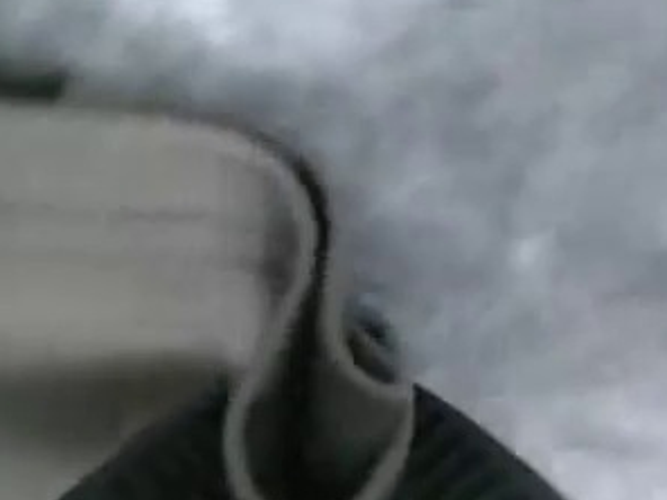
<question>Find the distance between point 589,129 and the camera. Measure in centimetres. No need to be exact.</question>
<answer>10</answer>
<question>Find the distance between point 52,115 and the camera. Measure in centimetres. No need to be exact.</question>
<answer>10</answer>
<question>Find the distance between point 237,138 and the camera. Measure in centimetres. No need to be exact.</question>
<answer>11</answer>
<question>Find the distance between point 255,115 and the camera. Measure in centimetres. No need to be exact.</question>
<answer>11</answer>
